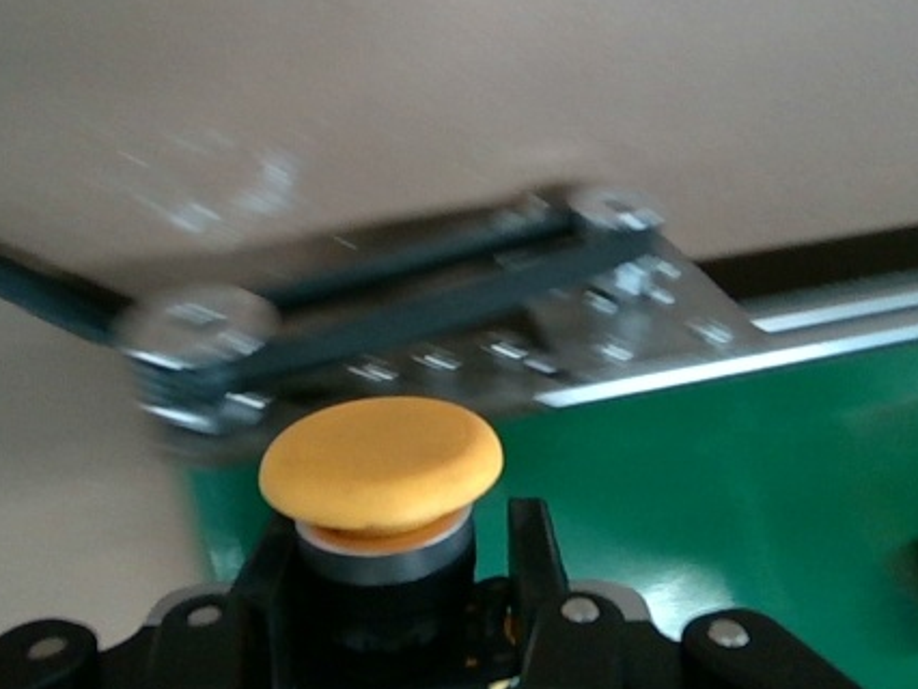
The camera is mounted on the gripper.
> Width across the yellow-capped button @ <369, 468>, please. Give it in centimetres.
3.8 centimetres
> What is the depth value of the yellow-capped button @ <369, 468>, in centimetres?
12.9 centimetres
